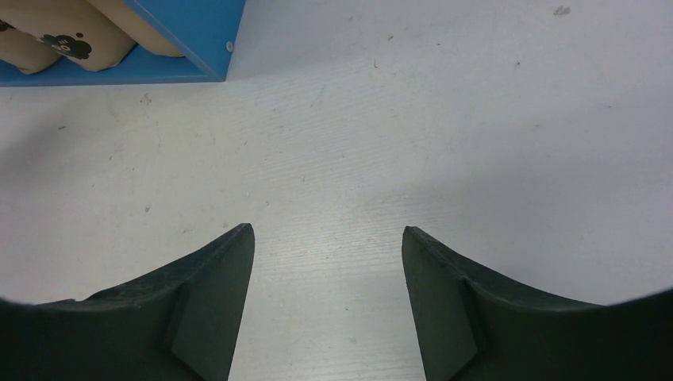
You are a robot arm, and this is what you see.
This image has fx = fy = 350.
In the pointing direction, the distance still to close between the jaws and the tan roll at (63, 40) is 0.25 meters.
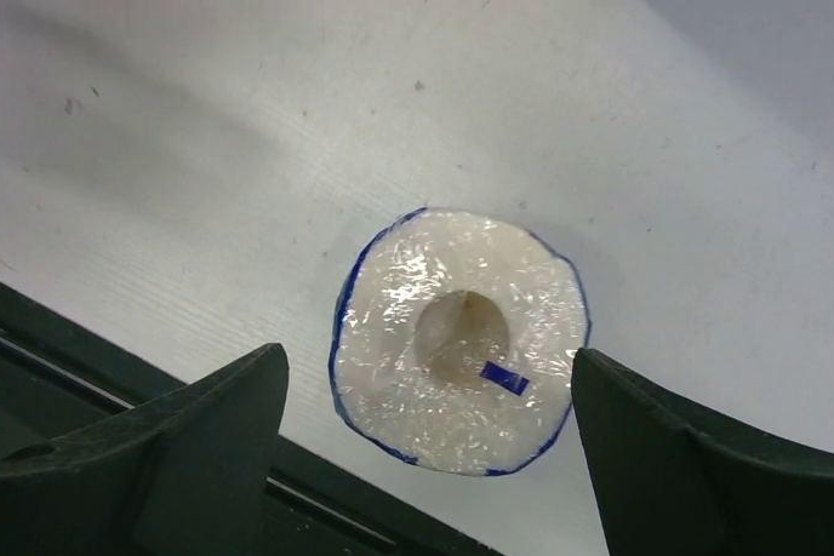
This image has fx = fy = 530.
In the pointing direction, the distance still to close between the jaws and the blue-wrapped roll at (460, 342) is 0.04 meters.
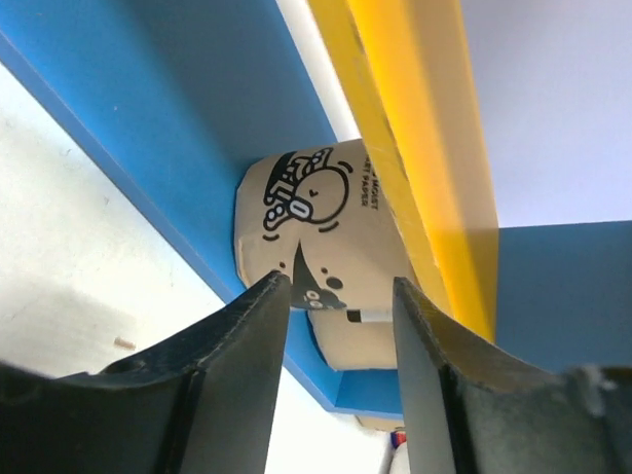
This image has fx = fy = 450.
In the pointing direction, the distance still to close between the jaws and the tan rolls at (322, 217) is 0.08 meters.
